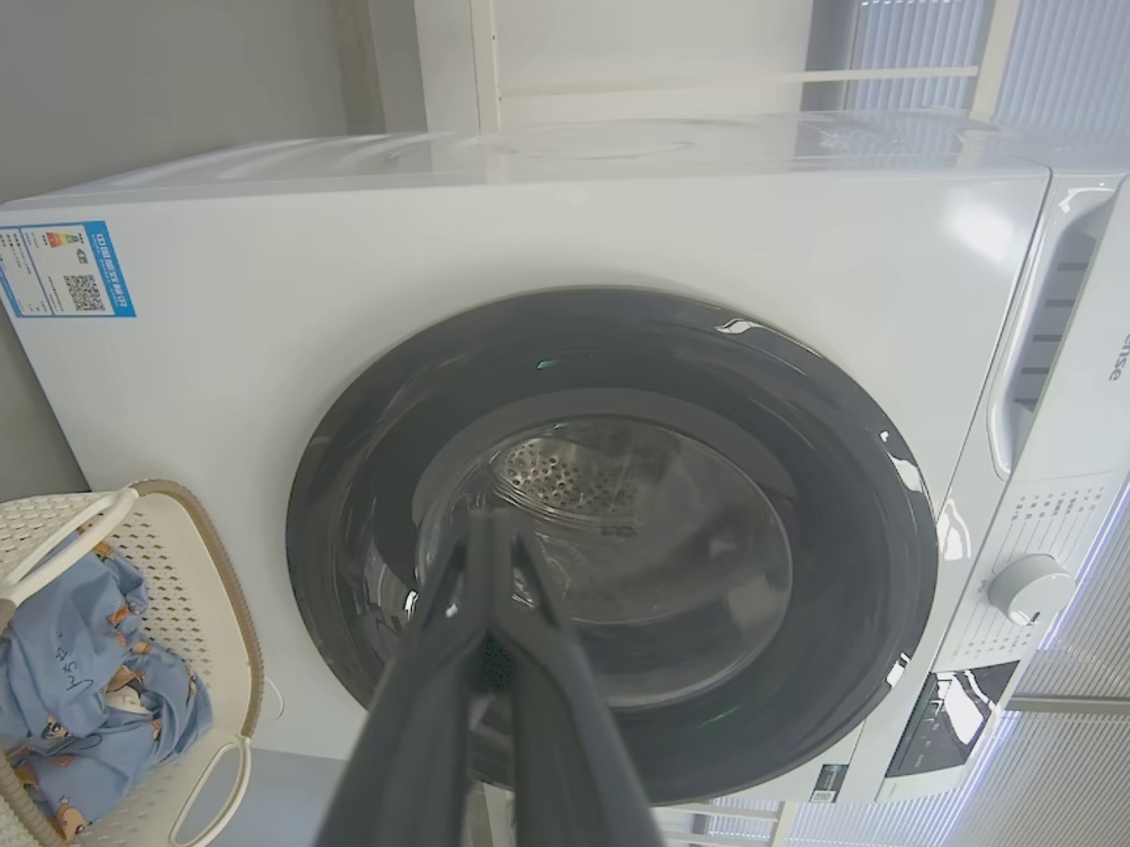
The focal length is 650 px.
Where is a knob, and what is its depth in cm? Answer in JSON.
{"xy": [1029, 590], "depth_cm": 45.7}
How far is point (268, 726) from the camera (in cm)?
68.0
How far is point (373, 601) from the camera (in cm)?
51.9
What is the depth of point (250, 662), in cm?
59.4
